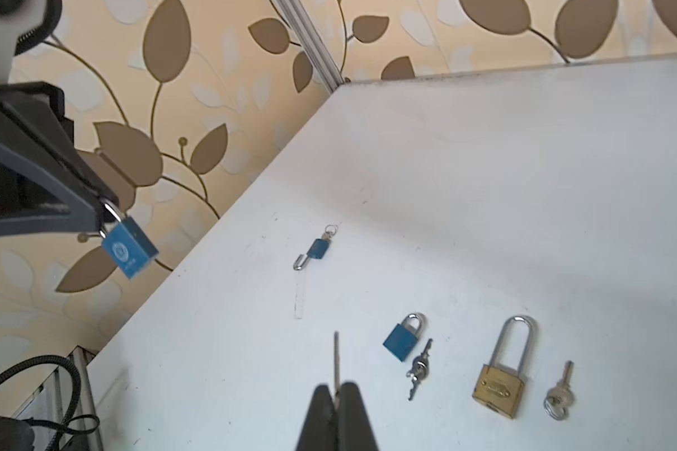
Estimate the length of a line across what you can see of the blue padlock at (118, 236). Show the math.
Physical span ≈ 2.0 cm
Opposite edges: (104, 248), (136, 223)
Span in the image = sqrt((136 - 104)^2 + (248 - 223)^2) = 41 px
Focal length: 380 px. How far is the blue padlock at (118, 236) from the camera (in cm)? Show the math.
Distance from the camera = focal length * physical span / span in the image = 380 * 2.0 / 41 = 18.5 cm
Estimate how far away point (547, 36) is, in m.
0.529
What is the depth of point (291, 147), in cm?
78.9
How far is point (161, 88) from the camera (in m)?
0.704
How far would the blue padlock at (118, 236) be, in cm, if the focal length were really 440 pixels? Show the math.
Distance from the camera = focal length * physical span / span in the image = 440 * 2.0 / 41 = 21.5 cm
